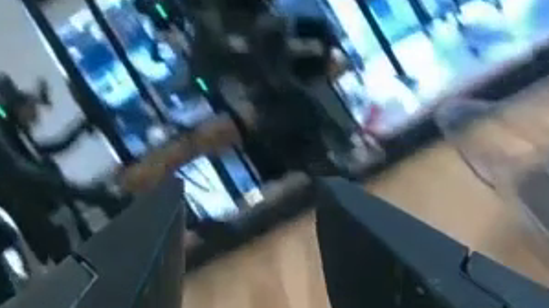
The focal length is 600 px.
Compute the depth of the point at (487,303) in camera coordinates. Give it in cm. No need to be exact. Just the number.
7
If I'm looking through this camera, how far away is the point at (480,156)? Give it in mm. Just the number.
717
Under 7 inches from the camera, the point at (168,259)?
Yes.
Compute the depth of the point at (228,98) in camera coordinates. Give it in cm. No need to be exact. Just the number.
62
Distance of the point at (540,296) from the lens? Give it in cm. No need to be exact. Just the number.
7
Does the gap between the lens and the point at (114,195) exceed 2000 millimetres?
No.
